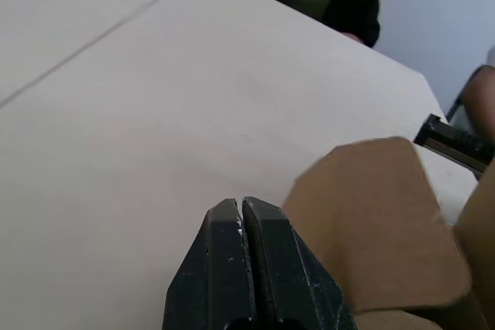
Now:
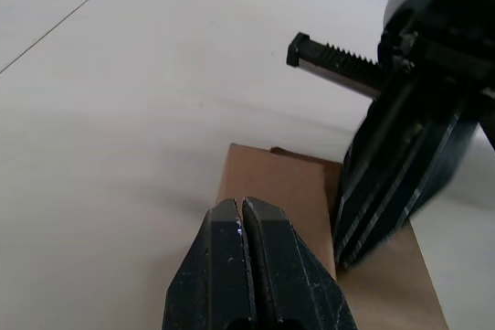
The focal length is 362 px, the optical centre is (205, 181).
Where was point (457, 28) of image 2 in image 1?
out of view
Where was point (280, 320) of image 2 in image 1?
on the gripper
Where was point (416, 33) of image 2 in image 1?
out of view
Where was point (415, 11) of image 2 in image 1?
out of view
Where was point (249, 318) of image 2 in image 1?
on the gripper
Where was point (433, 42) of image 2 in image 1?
out of view
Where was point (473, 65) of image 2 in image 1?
out of view
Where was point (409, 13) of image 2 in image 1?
out of view
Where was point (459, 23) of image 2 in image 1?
out of view
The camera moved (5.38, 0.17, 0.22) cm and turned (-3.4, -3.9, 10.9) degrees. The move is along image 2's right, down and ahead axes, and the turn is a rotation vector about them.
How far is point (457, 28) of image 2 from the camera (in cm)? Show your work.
In image 1: out of view, so can't triangulate
Depth by eye ≈ 10.7 cm
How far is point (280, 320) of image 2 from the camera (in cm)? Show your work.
In image 1: it moves with the camera, so can't triangulate
Depth by eye ≈ 5.6 cm
